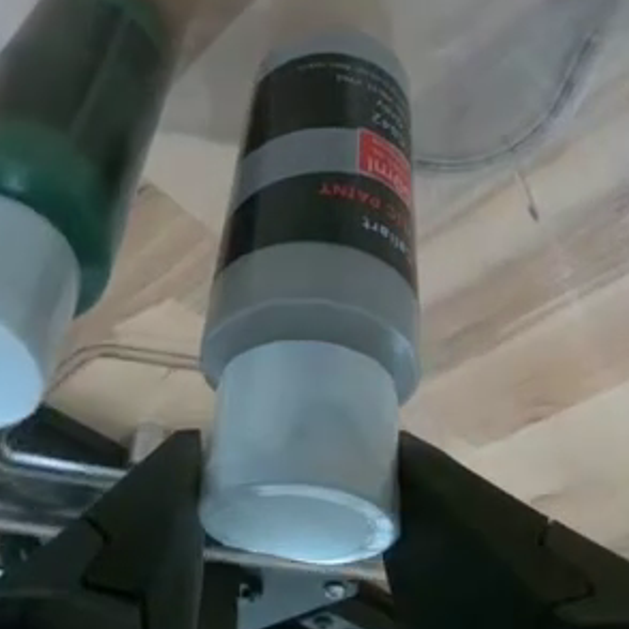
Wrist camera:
Straight-line distance, the grey paint bottle @ (313, 319) to the green bottle @ (18, 189), in centimeters? No need to be exact.
About 4 cm apart.
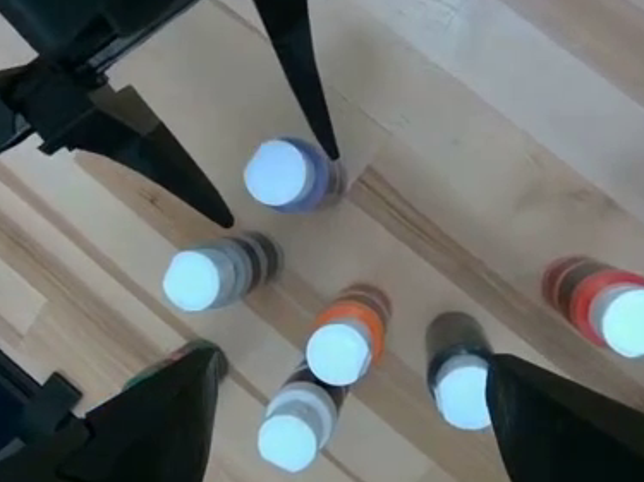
Straight-line distance, the white cap @ (277, 172) to the white-capped paint bottle @ (217, 270), in centimeters? No need to be exact.
About 5 cm apart.
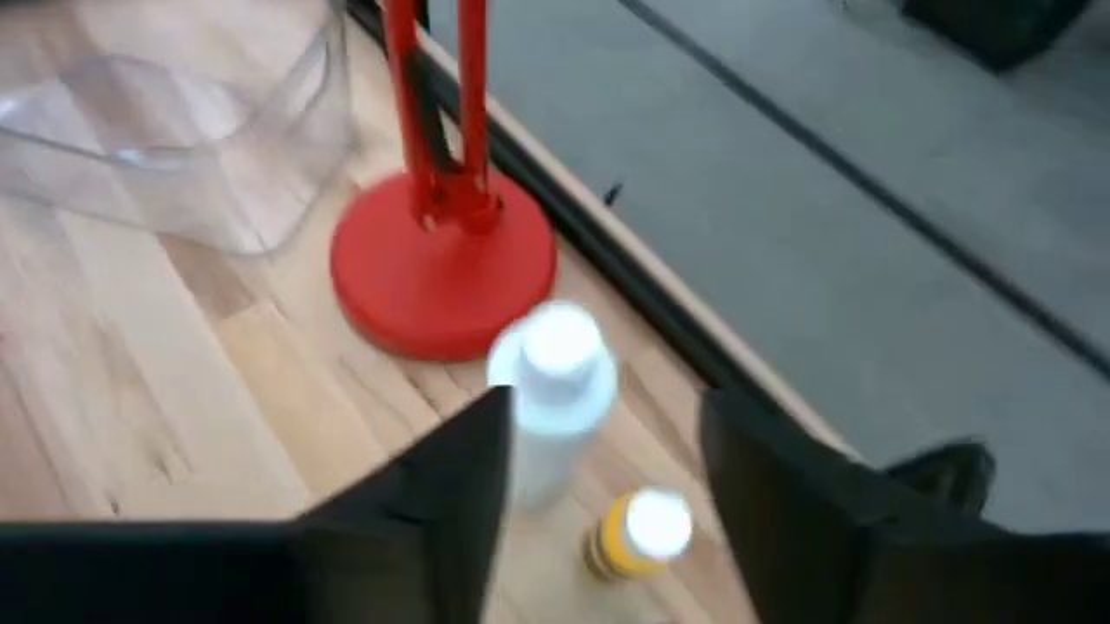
Straight-line distance, the tall white bottle @ (552, 361) to the white cap @ (661, 519), in centimeters? No need to be exact.
About 9 cm apart.
